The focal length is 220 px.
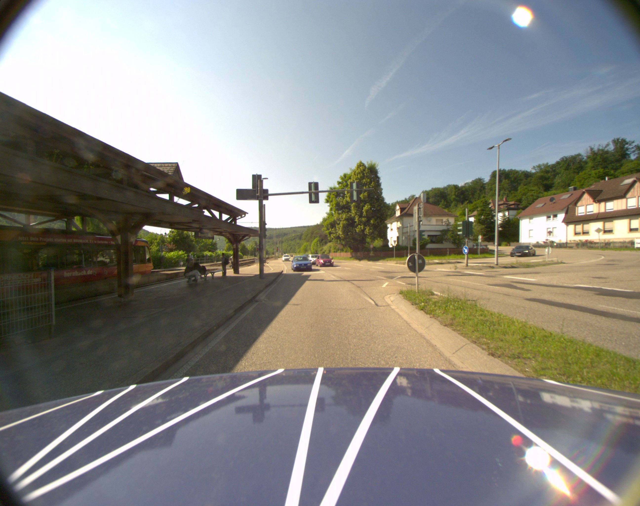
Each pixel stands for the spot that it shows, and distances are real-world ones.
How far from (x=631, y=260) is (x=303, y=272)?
26.2m

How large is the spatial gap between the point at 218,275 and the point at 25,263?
10.2 m

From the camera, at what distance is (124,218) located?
7781mm

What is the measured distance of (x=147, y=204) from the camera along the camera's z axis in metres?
6.58

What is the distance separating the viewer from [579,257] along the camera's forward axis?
22.1 m

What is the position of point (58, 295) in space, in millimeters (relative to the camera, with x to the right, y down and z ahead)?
(-12456, 1870, 10663)

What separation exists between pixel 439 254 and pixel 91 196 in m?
36.6

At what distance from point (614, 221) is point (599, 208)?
2.89 m

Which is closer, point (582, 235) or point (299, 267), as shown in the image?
point (299, 267)

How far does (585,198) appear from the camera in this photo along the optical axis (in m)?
36.9

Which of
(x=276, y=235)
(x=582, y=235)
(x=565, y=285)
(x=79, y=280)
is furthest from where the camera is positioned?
(x=276, y=235)

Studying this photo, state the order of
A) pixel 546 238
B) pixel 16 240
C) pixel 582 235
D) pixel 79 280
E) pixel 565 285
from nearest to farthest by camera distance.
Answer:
pixel 565 285, pixel 16 240, pixel 79 280, pixel 582 235, pixel 546 238

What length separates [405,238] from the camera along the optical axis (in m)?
41.9

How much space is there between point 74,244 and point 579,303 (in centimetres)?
2309

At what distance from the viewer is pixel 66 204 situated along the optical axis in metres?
5.45

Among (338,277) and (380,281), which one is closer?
(380,281)

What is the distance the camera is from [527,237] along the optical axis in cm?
4690

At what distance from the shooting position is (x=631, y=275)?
10.4m

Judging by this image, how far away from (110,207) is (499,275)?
54.9 ft

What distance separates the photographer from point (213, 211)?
14.4m

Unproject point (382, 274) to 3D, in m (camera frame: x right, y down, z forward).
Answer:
(4.20, 1.30, 15.33)

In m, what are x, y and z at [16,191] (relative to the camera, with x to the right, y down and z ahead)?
(-5.78, -1.21, 4.26)

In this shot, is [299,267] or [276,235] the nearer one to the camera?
[299,267]
